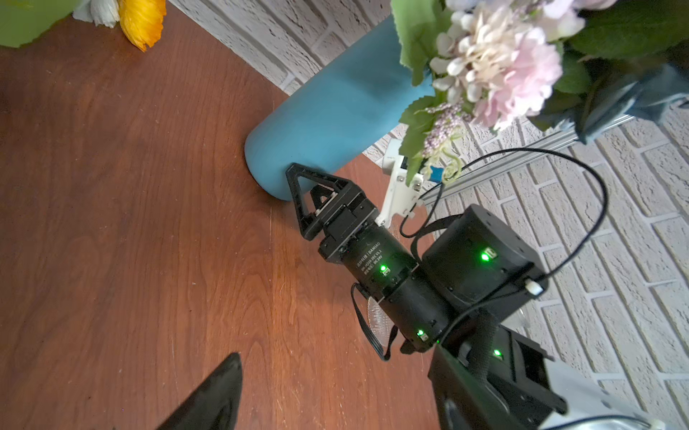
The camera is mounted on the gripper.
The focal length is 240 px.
<question>Is distance camera to the surface at [335, 197] smaller than 50 cm? Return a boolean.</question>
<answer>True</answer>
<question>Which one is more distant from the lens: the surface at [314, 187] or the motor housing at [369, 256]?</question>
<answer>The surface at [314, 187]</answer>
<question>what is distance of the surface at [235, 256] to the camera</question>
<answer>25 cm</answer>
<question>I need to know: is the surface at [210, 264] over 9 cm from the camera? Return a boolean.</question>
<answer>True</answer>
<question>Tell me how far into the scene the surface at [459, 198] sits, measured from the camera.</question>
<answer>79 cm</answer>
